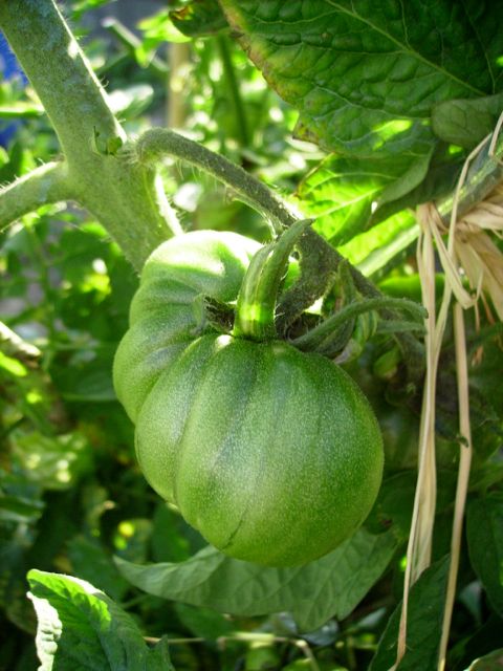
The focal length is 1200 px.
What's the z-distance of the green tomato from the camera (centimeters)? Leave out the unit. -> 26.0
How far is the fuzzy stem at 279,220 away from the point at 204,518 (centimeters)? Leave out the unit. -> 7.2
Would the tomato stem at 352,312 be more than 10 centimeters from the camera in this shot? True or false? -> true
46 centimeters — is the point at 335,496 closer than that to the camera? True or false? -> true
I'd like the distance from the camera to the fuzzy stem at 279,220. Answer in centimeters. Leave out the unit. -> 28.3
